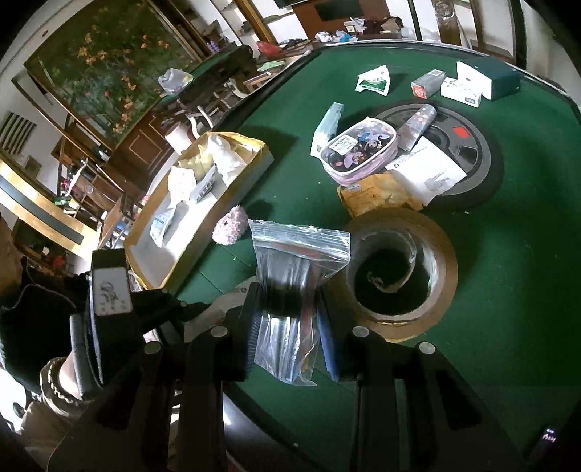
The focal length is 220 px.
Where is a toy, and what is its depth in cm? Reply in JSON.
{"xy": [231, 224], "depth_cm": 28.2}
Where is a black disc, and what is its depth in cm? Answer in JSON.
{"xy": [468, 155], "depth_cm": 20.5}
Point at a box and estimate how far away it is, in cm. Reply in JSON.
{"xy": [218, 203], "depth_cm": 30.3}
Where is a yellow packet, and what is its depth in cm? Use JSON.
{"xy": [374, 196], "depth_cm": 21.2}
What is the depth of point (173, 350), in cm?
6.8
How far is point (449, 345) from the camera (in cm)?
14.3
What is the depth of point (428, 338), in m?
0.156
